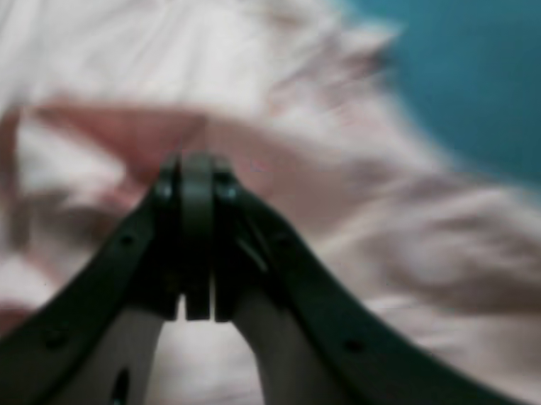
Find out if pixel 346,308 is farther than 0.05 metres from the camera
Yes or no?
Yes.
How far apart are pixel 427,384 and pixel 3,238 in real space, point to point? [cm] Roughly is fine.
21
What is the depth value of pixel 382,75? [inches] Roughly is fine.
8
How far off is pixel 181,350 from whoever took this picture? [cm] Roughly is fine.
15
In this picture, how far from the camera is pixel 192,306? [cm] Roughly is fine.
10
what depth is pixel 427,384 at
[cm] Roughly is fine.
5
